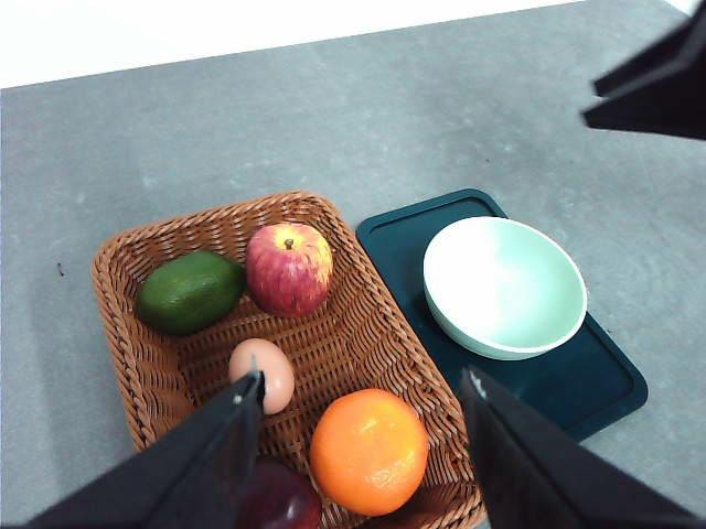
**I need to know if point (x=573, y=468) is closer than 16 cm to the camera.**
Yes

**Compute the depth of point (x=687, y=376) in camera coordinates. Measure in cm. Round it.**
46 cm.

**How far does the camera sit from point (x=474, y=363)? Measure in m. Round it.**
Maybe 0.44 m.

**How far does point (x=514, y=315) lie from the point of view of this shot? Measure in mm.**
Approximately 466 mm.

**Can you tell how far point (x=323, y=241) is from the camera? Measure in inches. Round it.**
I'd say 16 in.

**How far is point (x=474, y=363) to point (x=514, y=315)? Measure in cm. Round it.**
Roughly 6 cm in a straight line.

